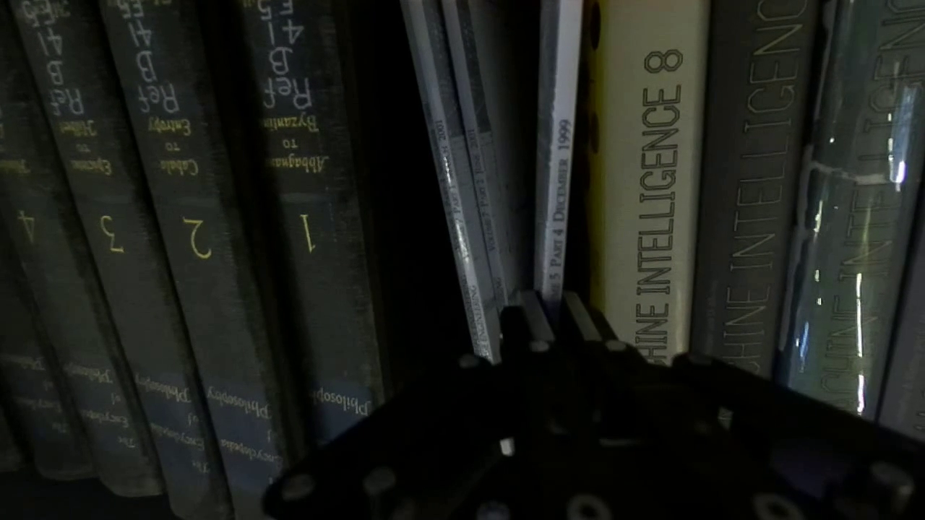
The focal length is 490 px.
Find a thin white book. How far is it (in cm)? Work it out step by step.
Position in the image: (647, 60)
Endpoints: (592, 177), (698, 182)
Size in the image = √((698 - 592)² + (182 - 177)²) = 106 px
Actual size ≈ 4.4 cm
Distance = focal length · actual size / size in the image = 490 · 4.4 / 106 = 20.3 cm
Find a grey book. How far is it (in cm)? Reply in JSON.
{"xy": [862, 170], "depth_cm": 19.6}
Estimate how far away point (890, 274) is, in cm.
20.9
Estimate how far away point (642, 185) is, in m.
0.216
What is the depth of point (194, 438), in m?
0.242
